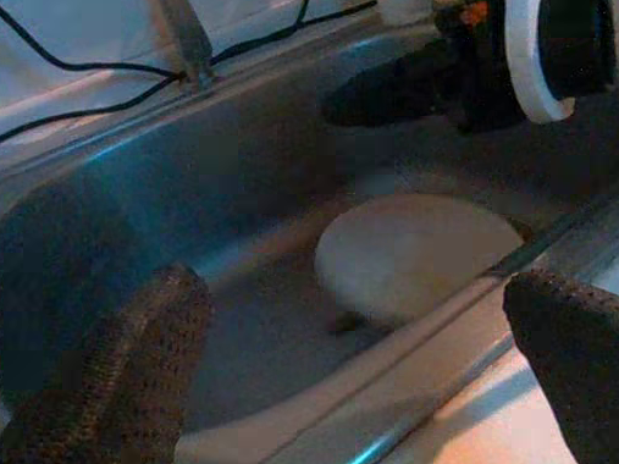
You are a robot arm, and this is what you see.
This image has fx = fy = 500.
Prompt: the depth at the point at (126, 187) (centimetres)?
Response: Around 42.9 centimetres.

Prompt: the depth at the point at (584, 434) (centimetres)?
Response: Around 7.6 centimetres.

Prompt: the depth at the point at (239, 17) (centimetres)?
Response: Around 54.9 centimetres.

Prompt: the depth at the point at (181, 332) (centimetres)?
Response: Around 8.8 centimetres.

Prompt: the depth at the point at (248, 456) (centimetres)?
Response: Around 14.9 centimetres.

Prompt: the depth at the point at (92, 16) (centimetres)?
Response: Around 46.5 centimetres.

